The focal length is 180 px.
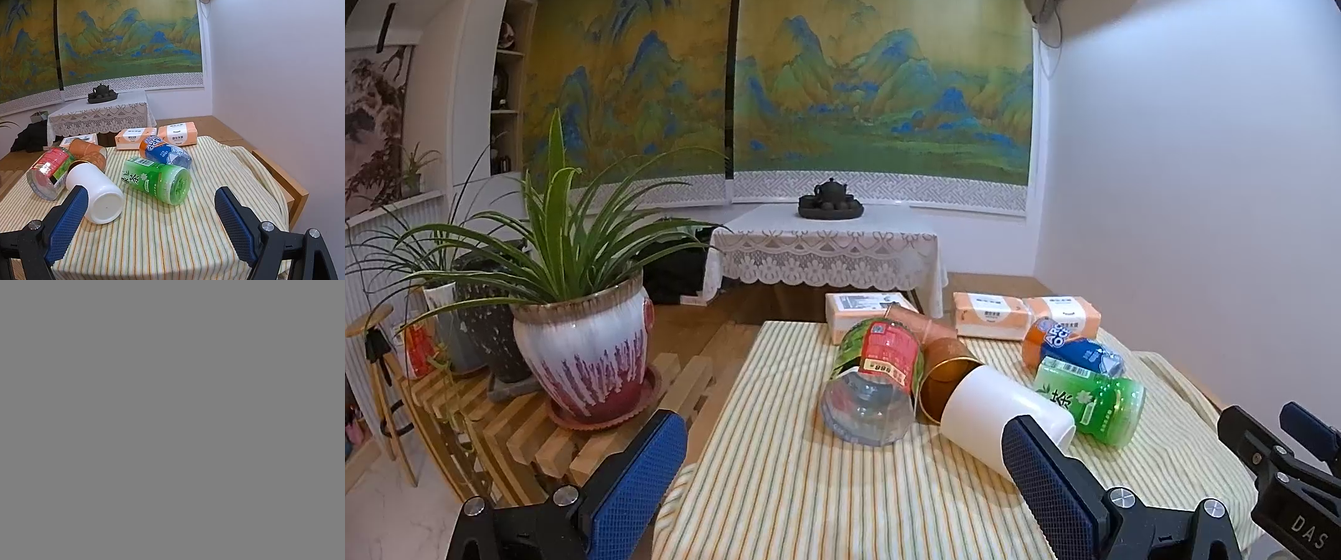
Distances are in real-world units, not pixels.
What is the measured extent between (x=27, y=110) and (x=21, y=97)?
178 mm

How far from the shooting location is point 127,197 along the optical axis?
329 millimetres

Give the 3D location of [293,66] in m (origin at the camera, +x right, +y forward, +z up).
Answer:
(0.638, 0.729, 0.371)

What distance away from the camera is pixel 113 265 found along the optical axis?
190mm

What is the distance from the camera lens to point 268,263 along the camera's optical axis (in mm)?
52

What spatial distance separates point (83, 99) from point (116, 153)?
4.121 feet

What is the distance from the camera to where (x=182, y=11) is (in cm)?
155.5

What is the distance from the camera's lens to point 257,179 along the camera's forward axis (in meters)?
0.395

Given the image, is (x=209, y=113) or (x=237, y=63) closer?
(x=237, y=63)

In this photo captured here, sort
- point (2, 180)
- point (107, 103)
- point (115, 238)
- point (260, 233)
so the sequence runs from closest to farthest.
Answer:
point (260, 233) → point (115, 238) → point (2, 180) → point (107, 103)

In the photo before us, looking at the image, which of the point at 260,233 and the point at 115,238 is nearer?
the point at 260,233

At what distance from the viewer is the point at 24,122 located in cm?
162.0

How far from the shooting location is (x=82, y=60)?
1564 millimetres

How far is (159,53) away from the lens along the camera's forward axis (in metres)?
1.694

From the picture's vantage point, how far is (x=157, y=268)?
0.191 meters

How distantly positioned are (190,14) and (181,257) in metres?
2.018

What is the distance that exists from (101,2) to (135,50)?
672 millimetres

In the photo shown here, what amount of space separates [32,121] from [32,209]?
1.767m

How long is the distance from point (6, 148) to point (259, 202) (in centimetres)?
272.8

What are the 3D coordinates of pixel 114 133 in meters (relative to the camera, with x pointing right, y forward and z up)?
(-0.445, 1.353, 0.047)

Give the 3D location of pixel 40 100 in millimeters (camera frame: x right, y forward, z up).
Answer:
(-1435, 1585, 444)

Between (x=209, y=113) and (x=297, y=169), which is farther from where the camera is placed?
(x=209, y=113)

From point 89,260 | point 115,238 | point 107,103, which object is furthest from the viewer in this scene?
point 107,103
